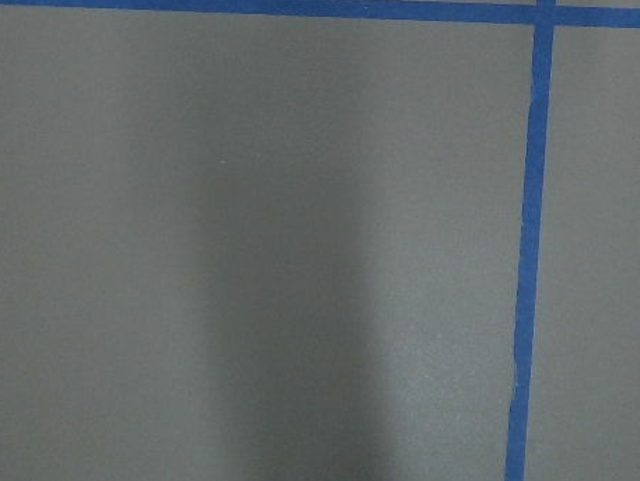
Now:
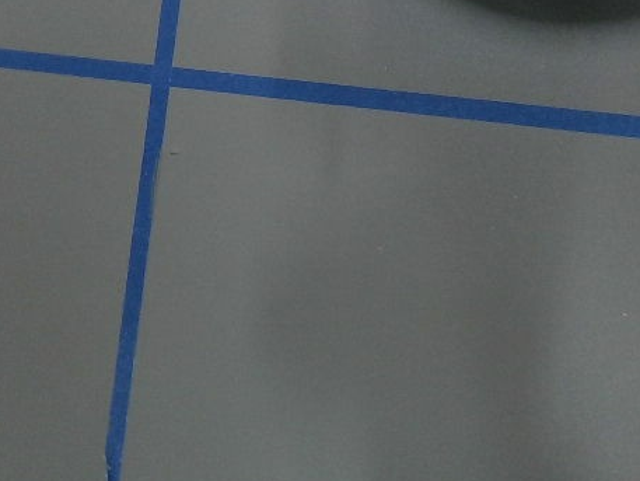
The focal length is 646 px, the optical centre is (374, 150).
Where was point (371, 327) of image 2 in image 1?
[20, 197]
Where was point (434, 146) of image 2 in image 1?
[56, 33]
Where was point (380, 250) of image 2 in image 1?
[19, 129]
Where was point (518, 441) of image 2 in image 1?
[151, 279]
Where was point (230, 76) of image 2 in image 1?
out of view
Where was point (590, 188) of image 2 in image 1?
[188, 59]
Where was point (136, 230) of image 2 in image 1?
out of view
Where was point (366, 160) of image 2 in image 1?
out of view
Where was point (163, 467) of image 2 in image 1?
out of view
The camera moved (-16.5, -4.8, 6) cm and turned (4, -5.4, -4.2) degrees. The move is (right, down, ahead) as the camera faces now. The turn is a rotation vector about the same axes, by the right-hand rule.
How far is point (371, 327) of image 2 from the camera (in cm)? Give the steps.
Match in image 1: (20, 197)
Lens distortion: small
Corrected for the turn = (20, 197) rotated by (-4, 5.4, 4.2) degrees = (90, 216)
Disparity in x = 90 - 371 = -281 px
Pixels from centre = 90 - 374 = -284 px
Depth = (focal length * move right - pixels from centre * move ahead) / disparity = (646 * (-16.5) - (-284) * 6) / (-281) = (-10659 - (-1704)) / (-281) = -8955 / (-281) = 31.9 cm
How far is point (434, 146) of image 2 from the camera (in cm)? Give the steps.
Match in image 1: (56, 33)
Lens distortion: small
Corrected for the turn = (56, 33) rotated by (-4, 5.4, 4.2) degrees = (139, 63)
Disparity in x = 139 - 434 = -295 px
Pixels from centre = 139 - 374 = -235 px
Depth = (focal length * move right - pixels from centre * move ahead) / disparity = (646 * (-16.5) - (-235) * 6) / (-295) = (-10659 - (-1410)) / (-295) = -9249 / (-295) = 31.4 cm
